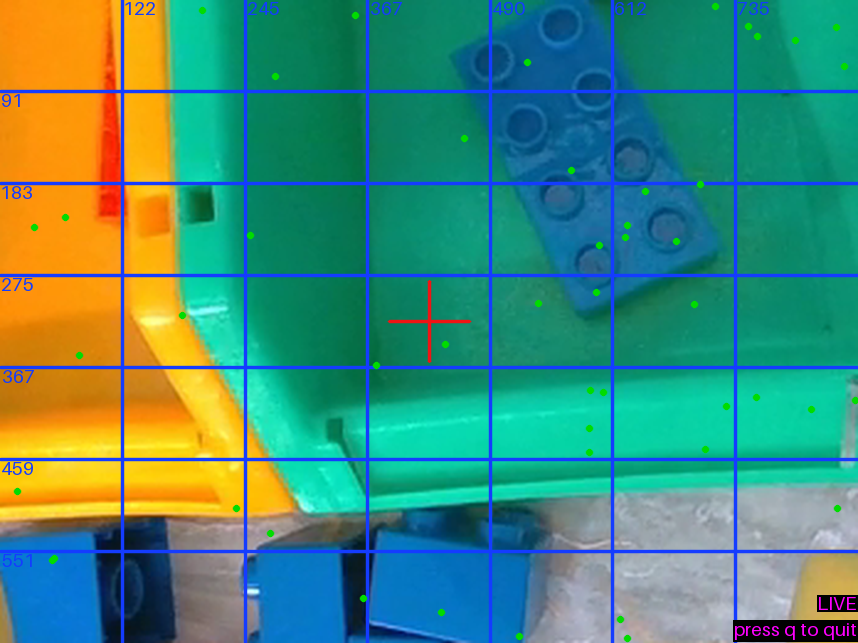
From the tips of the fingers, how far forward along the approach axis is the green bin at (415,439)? Around 7.9 cm to go.
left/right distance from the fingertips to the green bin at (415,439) Probably 0.4 cm right.
